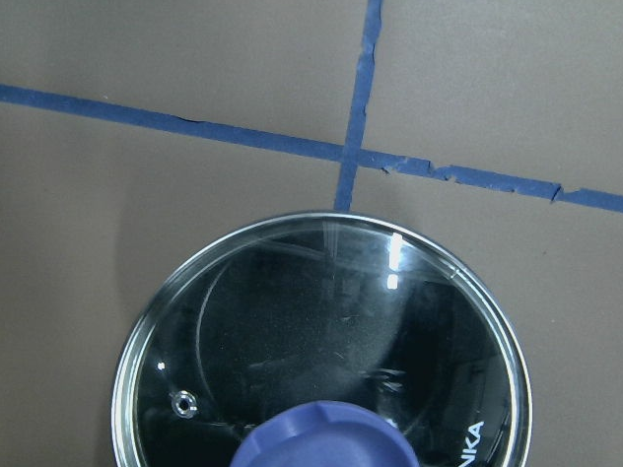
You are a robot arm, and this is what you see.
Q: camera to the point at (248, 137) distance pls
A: 0.270 m
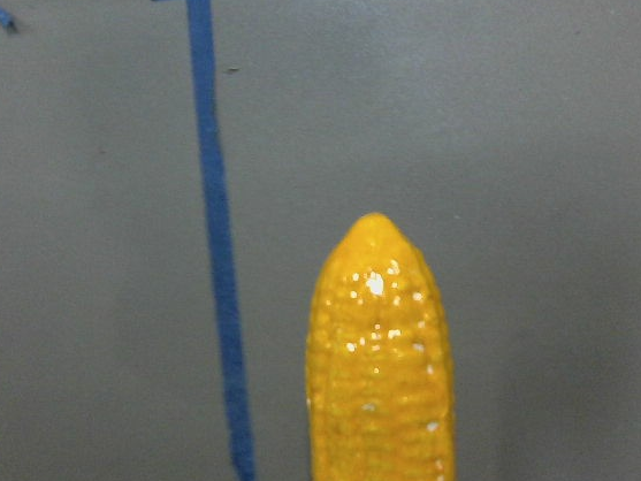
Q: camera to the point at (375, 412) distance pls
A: 0.124 m
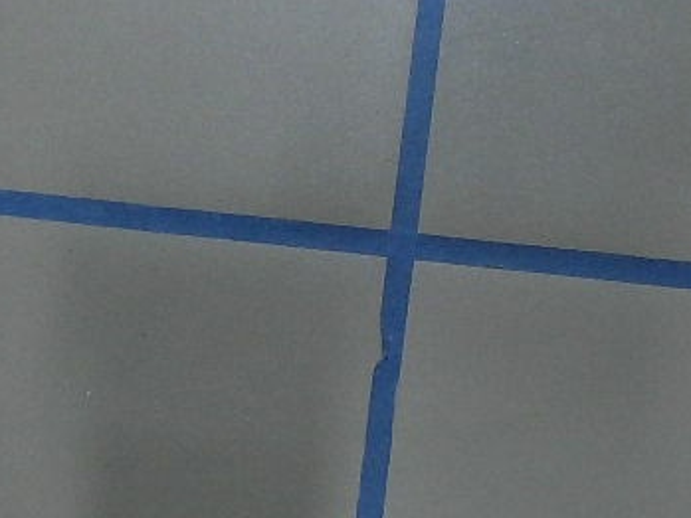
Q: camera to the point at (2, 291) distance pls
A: 0.357 m
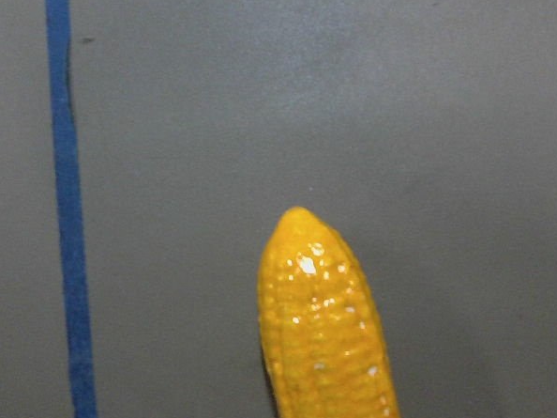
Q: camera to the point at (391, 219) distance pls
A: 0.170 m
